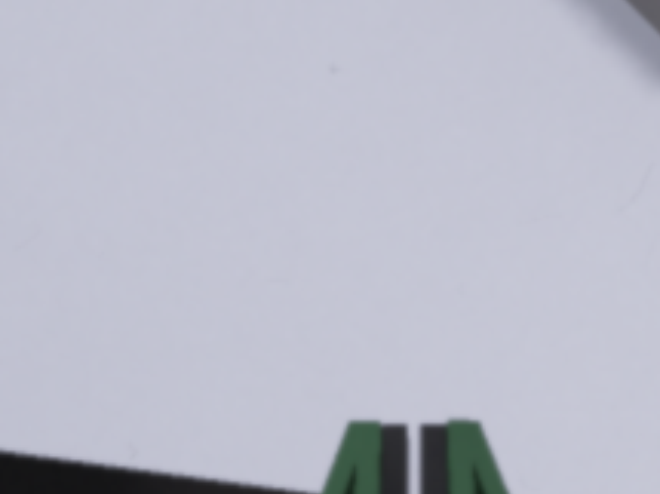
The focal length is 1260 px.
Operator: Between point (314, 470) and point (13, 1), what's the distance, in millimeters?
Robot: 175 mm
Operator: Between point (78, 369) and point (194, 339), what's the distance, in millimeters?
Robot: 36 mm
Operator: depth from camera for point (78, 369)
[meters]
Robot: 0.365 m
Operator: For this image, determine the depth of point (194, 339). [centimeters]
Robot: 35.7 cm
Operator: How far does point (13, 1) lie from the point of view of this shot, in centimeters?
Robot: 29.0 cm
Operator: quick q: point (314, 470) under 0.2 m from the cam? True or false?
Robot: false
